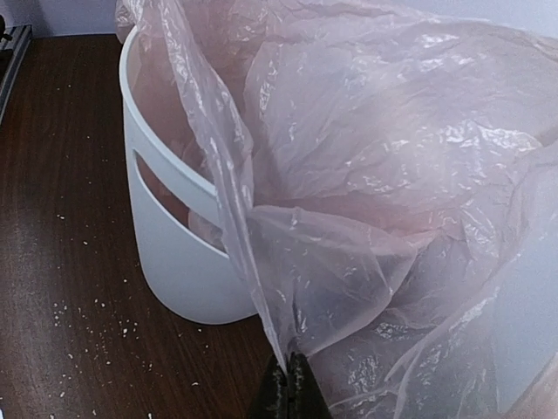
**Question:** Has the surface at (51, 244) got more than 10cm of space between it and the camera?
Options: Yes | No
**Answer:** Yes

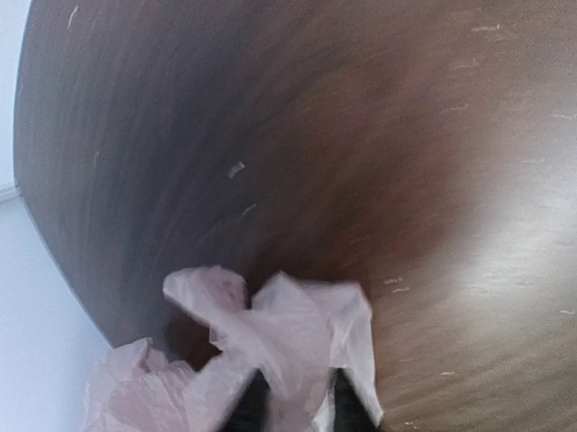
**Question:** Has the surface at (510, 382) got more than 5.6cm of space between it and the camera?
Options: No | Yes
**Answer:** Yes

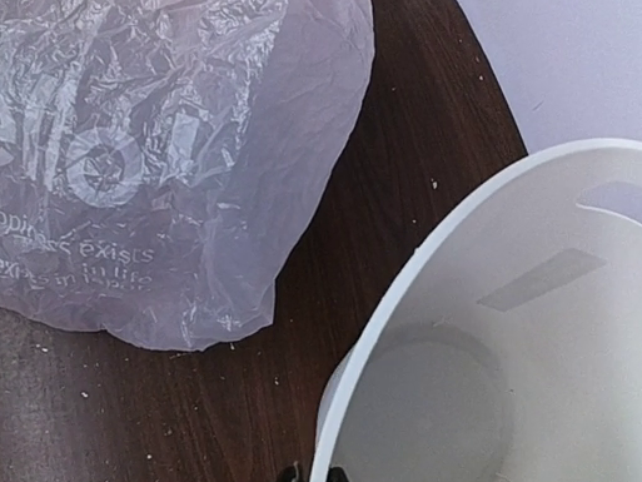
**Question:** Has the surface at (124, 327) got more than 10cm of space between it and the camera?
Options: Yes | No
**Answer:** Yes

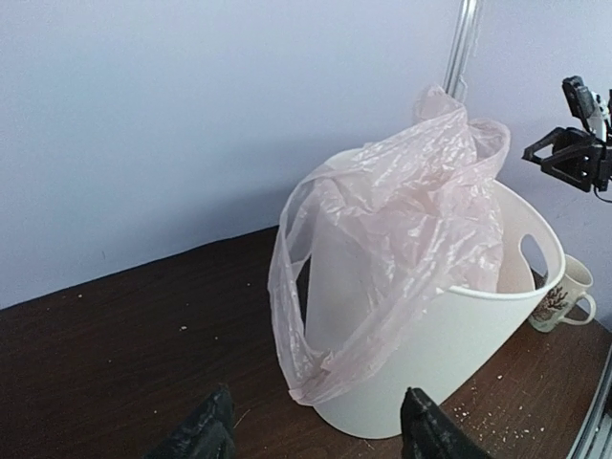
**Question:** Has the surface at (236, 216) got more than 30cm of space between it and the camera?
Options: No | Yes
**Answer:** Yes

